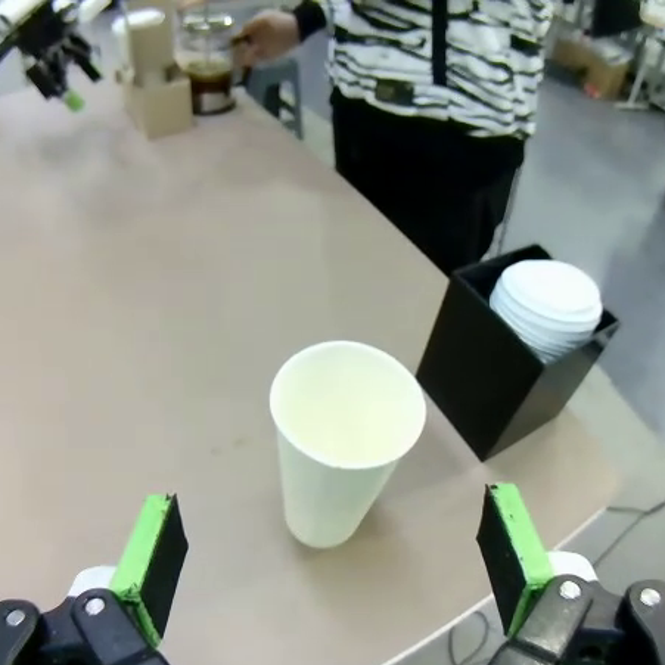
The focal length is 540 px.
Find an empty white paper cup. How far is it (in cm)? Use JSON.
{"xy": [344, 443], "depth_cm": 37.8}
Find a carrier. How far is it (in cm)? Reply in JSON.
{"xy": [162, 95], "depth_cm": 74.6}
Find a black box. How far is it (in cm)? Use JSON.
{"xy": [479, 367], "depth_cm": 42.7}
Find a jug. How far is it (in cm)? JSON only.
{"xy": [210, 72], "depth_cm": 80.5}
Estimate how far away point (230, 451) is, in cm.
46.0
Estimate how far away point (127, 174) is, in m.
0.725
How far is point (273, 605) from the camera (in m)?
0.379
